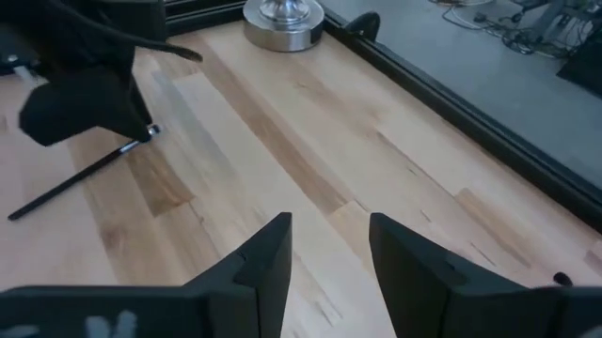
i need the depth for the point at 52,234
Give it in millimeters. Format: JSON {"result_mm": 253}
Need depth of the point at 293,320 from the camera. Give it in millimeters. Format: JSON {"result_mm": 229}
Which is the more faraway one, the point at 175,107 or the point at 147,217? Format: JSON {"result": "point at 175,107"}
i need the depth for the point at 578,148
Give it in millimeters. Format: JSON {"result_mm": 1710}
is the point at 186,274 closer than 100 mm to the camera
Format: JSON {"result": false}
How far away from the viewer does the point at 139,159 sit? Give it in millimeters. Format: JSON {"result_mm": 309}
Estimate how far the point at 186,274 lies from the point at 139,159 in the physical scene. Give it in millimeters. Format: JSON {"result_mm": 137}
